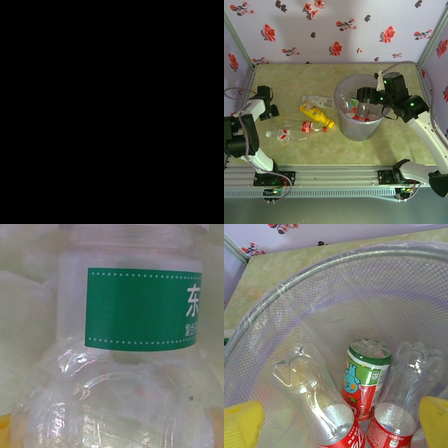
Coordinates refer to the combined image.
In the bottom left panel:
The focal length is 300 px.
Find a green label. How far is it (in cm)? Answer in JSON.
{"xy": [136, 311], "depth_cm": 7.7}
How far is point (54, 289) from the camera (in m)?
0.121
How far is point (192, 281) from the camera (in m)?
0.084
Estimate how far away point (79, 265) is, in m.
0.085
